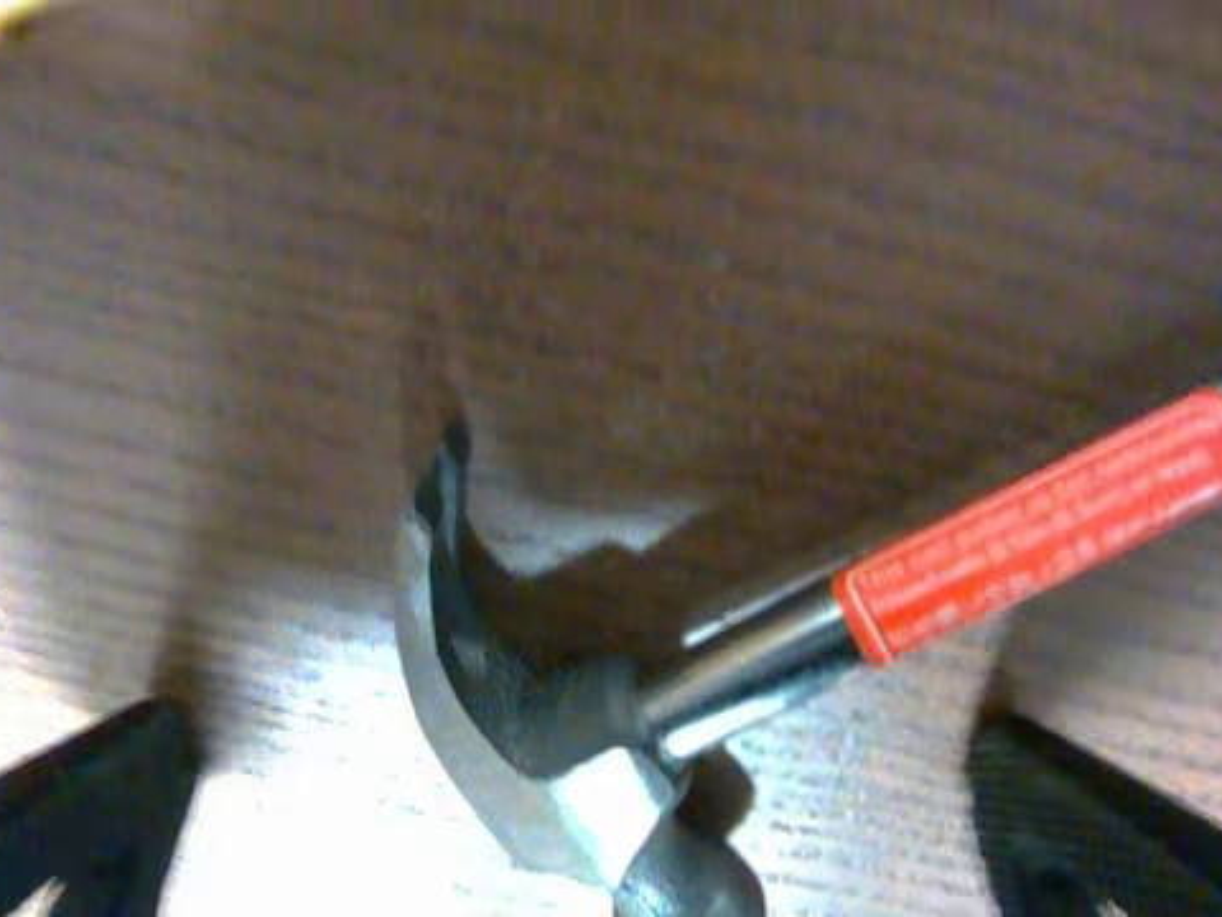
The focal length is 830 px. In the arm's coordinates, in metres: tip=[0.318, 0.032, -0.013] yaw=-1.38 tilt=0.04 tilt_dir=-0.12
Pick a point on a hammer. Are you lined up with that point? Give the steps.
Hammer: pixel (604, 701)
Going straight down, the gripper lands at: (575, 753)
Offset right in the picture ≈ 0.003 m
Offset up in the picture ≈ 0.016 m
Picture right, in the arm's axes = (cos(yaw), sin(yaw)) = (cos(-1.38), sin(-1.38)) = (0.190, -0.982)
Picture up, in the arm's axes = (-sin(yaw), cos(yaw)) = (0.982, 0.190)
Move = offset right × picture right + offset up × picture up = 0.003 × (0.190, -0.982) + 0.016 × (0.982, 0.190) = (0.016, 0.000) m
Target = tip + move = (0.318, 0.032) + (0.016, 0.000) = (0.334, 0.032) m
Distance to move = √(0.016² + 0.000²) = 0.016 m
Lined up (within 0.02 m)? 0.016 < 0.02, so yes
